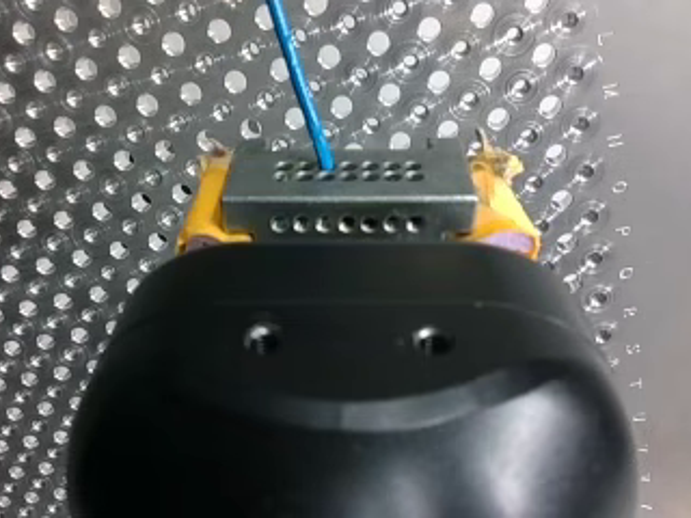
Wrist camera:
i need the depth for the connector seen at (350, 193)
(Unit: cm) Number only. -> 11.6
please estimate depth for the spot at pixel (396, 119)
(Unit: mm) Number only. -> 270
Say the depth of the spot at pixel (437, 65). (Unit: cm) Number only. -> 26.0
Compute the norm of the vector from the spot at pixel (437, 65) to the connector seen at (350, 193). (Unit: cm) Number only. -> 16.2
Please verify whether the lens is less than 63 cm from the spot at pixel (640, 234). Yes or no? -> Yes.
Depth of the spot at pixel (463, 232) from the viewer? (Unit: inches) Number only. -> 4.7
